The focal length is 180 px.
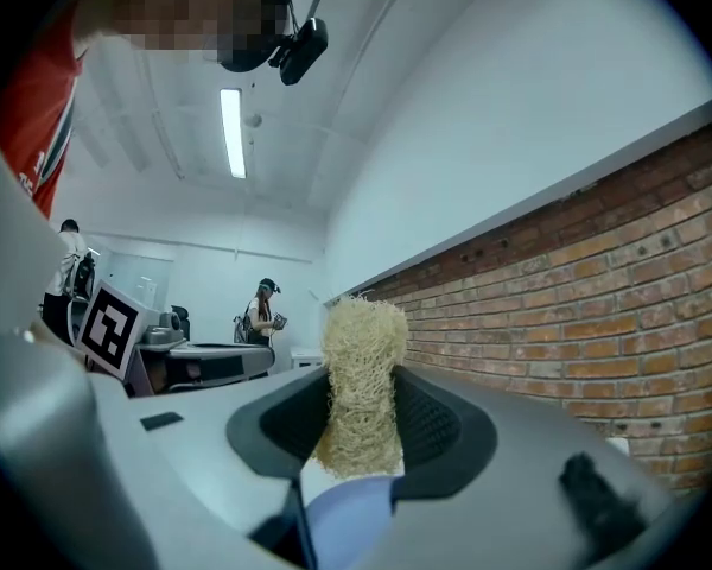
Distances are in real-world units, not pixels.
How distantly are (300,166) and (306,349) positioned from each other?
2529 millimetres

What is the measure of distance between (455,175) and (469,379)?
0.90 metres

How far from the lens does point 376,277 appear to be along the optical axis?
4.296 ft

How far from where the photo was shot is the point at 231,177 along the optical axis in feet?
8.25

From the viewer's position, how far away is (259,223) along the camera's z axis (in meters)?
2.76

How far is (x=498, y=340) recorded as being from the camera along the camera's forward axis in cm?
55.4

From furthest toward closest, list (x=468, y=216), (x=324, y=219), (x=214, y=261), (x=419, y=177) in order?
(x=324, y=219) → (x=214, y=261) → (x=419, y=177) → (x=468, y=216)

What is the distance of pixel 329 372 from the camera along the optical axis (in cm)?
9.4

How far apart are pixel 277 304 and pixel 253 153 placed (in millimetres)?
2241

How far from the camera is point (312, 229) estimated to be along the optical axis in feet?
10.20

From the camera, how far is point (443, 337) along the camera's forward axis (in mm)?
816

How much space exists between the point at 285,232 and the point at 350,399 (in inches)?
127.22

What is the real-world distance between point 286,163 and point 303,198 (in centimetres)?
77.8

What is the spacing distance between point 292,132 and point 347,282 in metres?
1.90

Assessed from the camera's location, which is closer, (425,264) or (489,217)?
(489,217)

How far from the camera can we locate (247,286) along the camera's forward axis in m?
2.56

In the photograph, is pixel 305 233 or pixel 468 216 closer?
pixel 468 216

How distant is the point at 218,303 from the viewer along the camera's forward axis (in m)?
2.35

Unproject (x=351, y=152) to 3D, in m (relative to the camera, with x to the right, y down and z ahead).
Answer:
(-0.060, -1.655, 1.927)

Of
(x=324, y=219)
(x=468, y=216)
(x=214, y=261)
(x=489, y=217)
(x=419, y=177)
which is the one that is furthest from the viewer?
(x=324, y=219)

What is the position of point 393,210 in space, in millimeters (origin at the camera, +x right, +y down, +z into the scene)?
(249, -496, 1125)

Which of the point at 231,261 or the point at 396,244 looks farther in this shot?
the point at 231,261

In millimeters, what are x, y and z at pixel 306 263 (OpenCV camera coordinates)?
(-845, -374, 2995)
